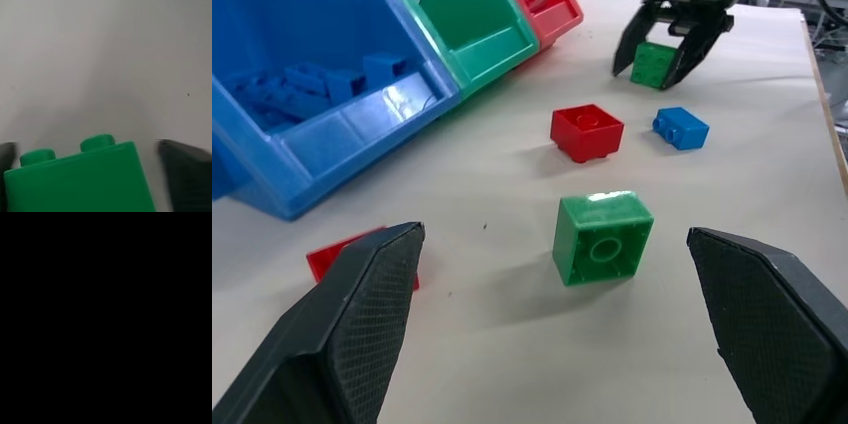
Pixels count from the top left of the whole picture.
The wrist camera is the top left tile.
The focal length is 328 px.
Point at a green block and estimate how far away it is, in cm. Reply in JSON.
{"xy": [79, 195], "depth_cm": 8.5}
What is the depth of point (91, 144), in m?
0.093
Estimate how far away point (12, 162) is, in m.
0.101
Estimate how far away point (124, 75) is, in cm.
12.5
